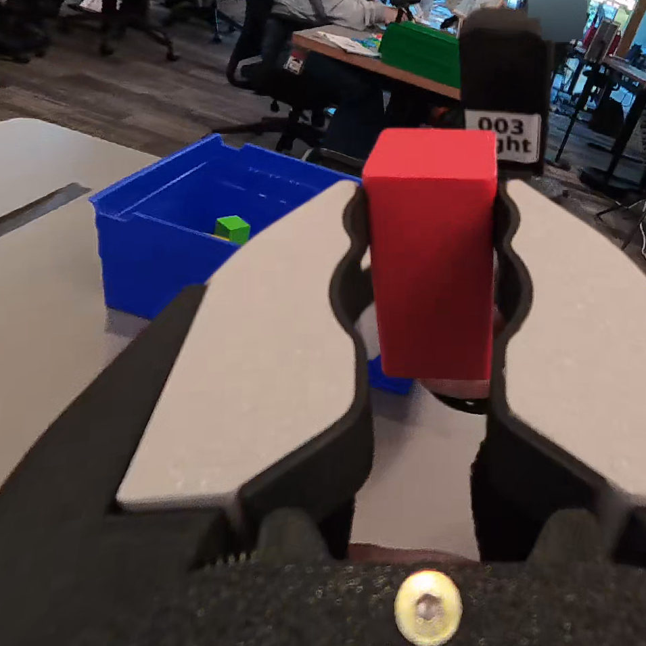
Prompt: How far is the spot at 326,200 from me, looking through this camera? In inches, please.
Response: Somewhere near 4.5 in.

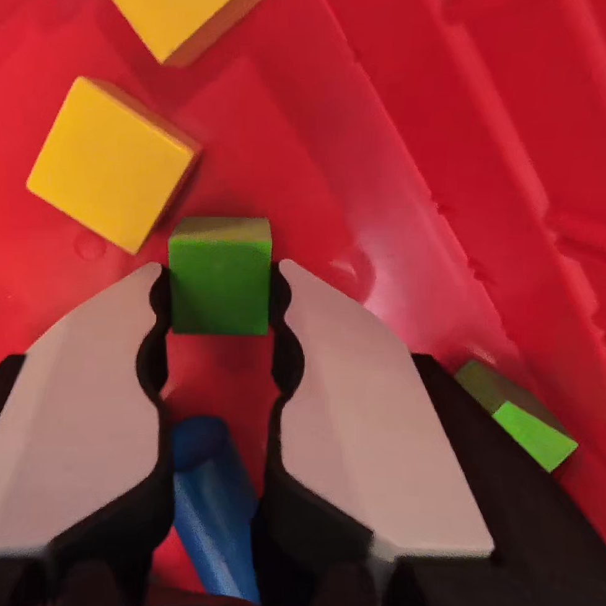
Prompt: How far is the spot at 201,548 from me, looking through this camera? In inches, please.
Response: Somewhere near 5.9 in.

